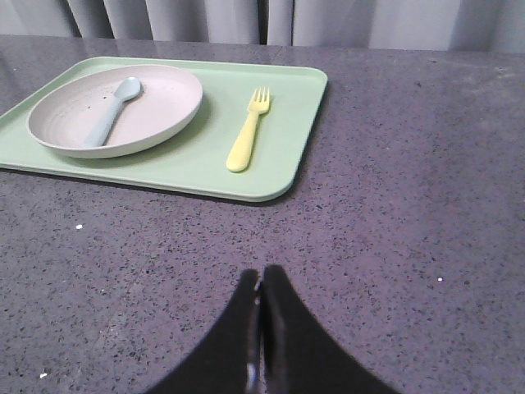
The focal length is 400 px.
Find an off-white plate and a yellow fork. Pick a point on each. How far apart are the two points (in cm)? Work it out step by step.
Off-white plate: pixel (61, 121), depth ~ 48.0 cm
Yellow fork: pixel (238, 160), depth ~ 39.9 cm
Gap across the image ~ 21.9 cm
Depth gap = 48.0 - 39.9 = 8.1 cm
Distance = sqrt(gap across the image**2 + depth gap**2) = sqrt(21.9**2 + 8.1**2) = 23.3 cm
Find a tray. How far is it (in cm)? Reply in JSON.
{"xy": [186, 163], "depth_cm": 41.2}
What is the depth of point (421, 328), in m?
0.263
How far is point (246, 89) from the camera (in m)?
0.529
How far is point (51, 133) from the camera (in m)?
0.456
